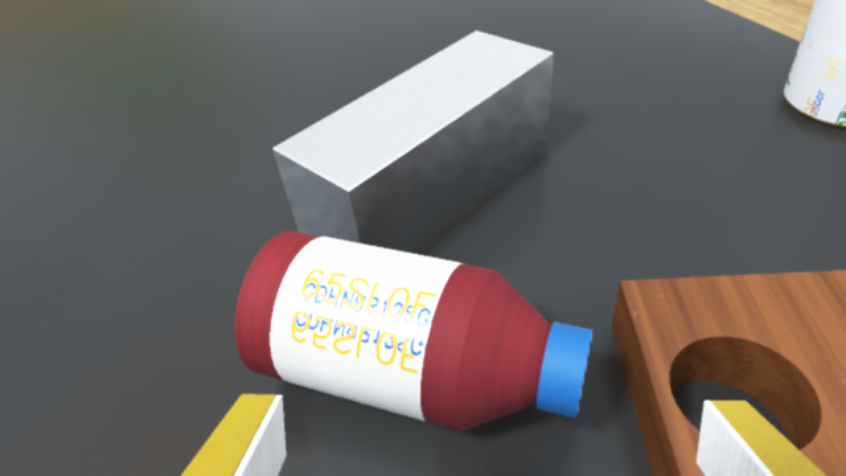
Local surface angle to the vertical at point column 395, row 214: 0°
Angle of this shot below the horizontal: 42°
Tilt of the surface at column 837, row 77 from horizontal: 90°
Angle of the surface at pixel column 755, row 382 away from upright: 0°
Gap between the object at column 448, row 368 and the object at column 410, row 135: 0.7 cm
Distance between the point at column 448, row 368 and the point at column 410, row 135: 11.3 cm
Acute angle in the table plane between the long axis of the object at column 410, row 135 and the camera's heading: 48°
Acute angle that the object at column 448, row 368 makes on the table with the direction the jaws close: 19°
